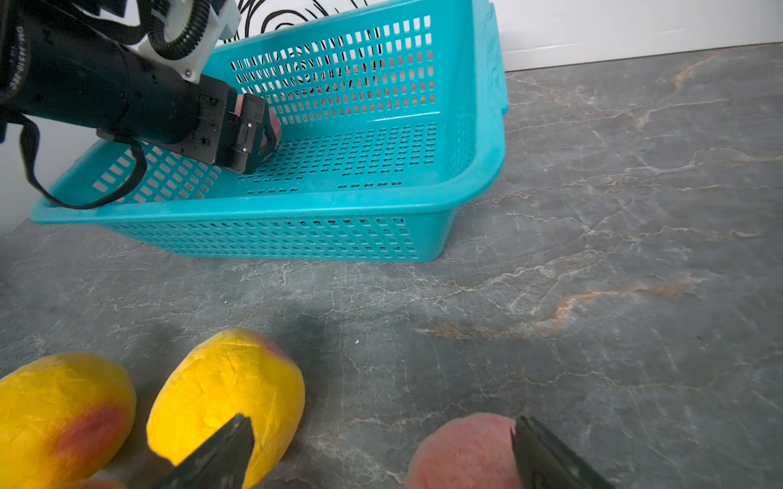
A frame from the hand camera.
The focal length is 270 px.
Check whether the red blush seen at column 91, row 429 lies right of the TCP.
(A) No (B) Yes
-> (A) No
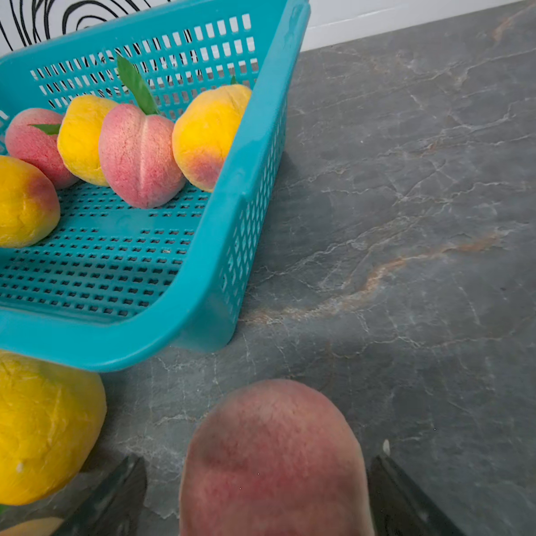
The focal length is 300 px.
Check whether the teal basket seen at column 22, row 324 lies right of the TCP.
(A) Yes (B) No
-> (B) No
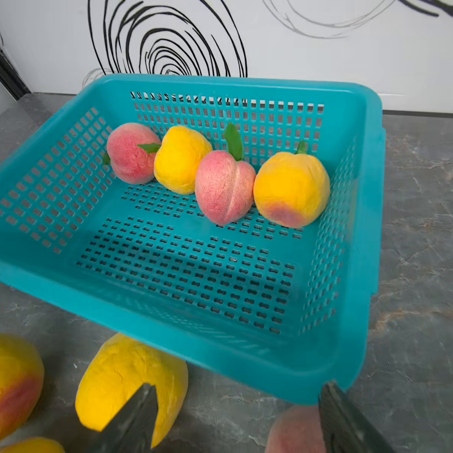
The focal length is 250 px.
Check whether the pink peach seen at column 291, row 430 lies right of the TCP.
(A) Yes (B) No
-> (A) Yes
